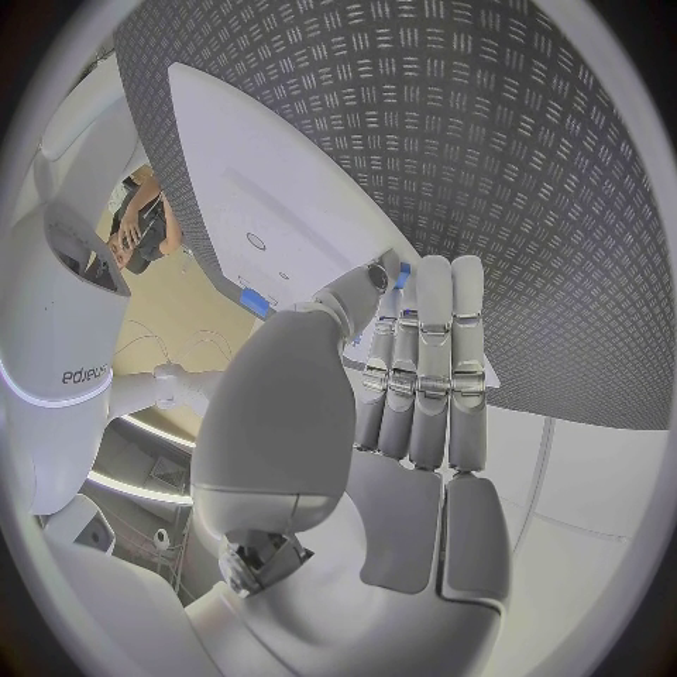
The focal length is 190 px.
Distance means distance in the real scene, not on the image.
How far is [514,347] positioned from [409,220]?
0.476 feet

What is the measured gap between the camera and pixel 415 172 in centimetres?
7.9

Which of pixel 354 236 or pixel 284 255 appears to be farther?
pixel 284 255

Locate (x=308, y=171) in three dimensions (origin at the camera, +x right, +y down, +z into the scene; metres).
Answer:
(-0.020, -0.083, 0.098)

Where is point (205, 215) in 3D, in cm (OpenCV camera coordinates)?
(-16.8, -12.6, 18.3)

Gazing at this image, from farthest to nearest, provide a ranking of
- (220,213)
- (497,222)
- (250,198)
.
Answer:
(220,213) → (250,198) → (497,222)

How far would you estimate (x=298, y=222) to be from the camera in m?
0.136

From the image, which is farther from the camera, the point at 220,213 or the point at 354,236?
the point at 220,213

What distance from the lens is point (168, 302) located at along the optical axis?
0.996 meters

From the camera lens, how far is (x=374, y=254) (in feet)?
0.428

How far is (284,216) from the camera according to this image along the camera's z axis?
0.138 m

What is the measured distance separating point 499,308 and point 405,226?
0.293 feet

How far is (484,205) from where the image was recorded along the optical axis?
2.81 inches

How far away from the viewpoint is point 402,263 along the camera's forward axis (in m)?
0.125

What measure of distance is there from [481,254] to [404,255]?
51 millimetres

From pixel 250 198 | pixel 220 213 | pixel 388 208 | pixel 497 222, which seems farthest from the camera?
pixel 220 213

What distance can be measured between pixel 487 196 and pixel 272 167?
12.6cm

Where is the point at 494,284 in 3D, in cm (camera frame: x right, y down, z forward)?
(10.3, -3.2, 10.4)

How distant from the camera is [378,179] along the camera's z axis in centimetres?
9.1

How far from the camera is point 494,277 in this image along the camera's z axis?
100 millimetres

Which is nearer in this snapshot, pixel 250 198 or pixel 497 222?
pixel 497 222

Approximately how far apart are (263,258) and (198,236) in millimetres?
175

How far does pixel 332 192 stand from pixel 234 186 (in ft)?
0.307
